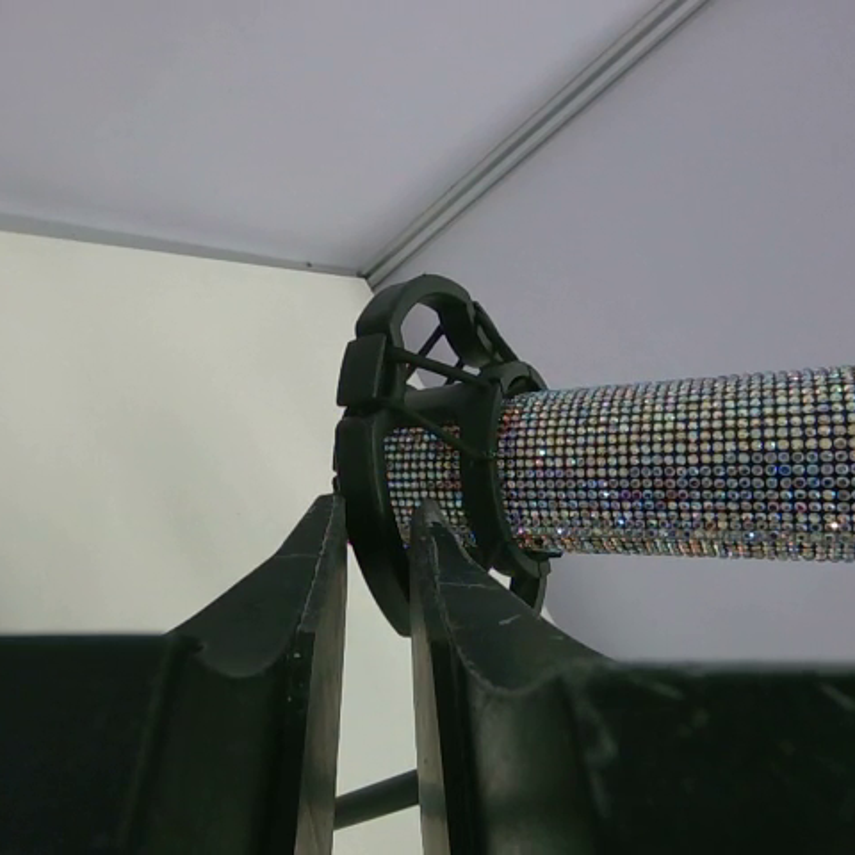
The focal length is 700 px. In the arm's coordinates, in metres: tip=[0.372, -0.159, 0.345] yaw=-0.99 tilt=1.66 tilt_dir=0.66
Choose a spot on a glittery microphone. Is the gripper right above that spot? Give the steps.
Glittery microphone: at (791, 464)
Where the gripper would land: (375, 518)
Gap right in the picture: about 0.049 m
Gap up in the picture: about 0.000 m
Picture right, in the arm's axes = (cos(yaw), sin(yaw)) = (cos(-0.99), sin(-0.99)) = (0.549, -0.836)
Picture up, in the arm's axes = (-sin(yaw), cos(yaw)) = (0.836, 0.549)
Move = gap right * picture right + gap up * picture up = 0.049 * (0.549, -0.836) + 0.000 * (0.836, 0.549) = (0.027, -0.041) m
New position = tip + move = (0.372, -0.159) + (0.027, -0.041) = (0.399, -0.200) m
Length of the move = sqrt(0.027^2 + (-0.041)^2) = 0.049 m
Lined up (within 0.02 m)? 0.049 >= 0.02, so no
